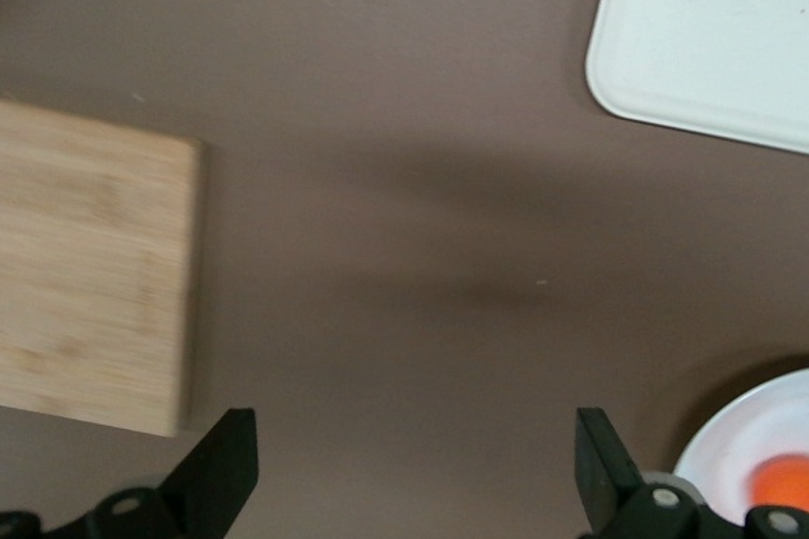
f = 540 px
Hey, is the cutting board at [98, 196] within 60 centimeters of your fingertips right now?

Yes

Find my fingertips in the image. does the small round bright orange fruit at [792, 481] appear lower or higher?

Lower

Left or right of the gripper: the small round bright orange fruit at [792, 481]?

right

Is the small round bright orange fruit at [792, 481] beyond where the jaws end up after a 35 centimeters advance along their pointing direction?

No

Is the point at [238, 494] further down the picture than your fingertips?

Yes

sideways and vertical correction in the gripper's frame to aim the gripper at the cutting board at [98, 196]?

23.6 centimeters left, 5.7 centimeters up

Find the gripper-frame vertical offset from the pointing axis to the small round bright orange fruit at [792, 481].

16.5 centimeters down

